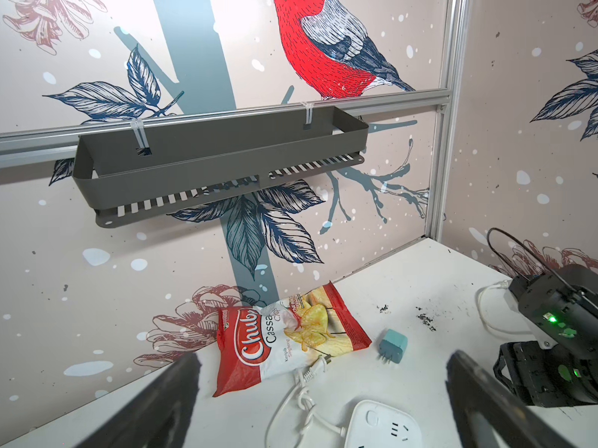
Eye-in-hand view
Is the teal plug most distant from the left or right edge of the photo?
left
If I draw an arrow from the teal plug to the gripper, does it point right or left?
left
